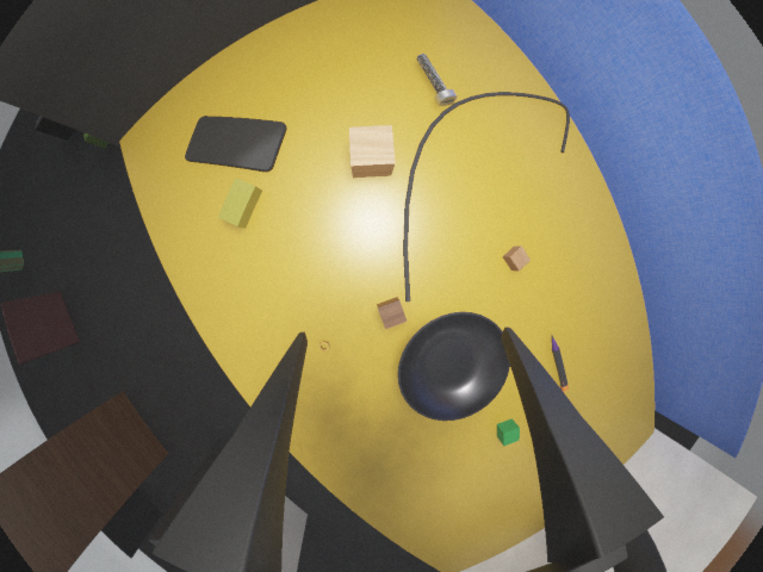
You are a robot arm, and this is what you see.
1. Distance between end-effector fingertips and the phone?
a: 174 centimeters b: 36 centimeters c: 79 centimeters
b
2. quick check: the bowl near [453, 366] left or right of the tool tip
a: left b: right
b
3. Is the target, the block near [240, 203], left or right of where the fingers are?
a: left b: right
a
4. How much does the wrist need to advance for the fingertips to be even with the bowl?
a: 4 centimeters b: 7 centimeters c: 14 centimeters
c
5. how far left or right do the fingers have to go to be in line with the block near [516, 257]
a: left: 17 centimeters b: right: 17 centimeters
b
6. Check whether the cube near [371, 150] sits less than 54 centimeters away from the jaw tips.
a: Yes b: No
a
7. Check: the bolt lies to the left of the end effector?
a: No b: Yes
a
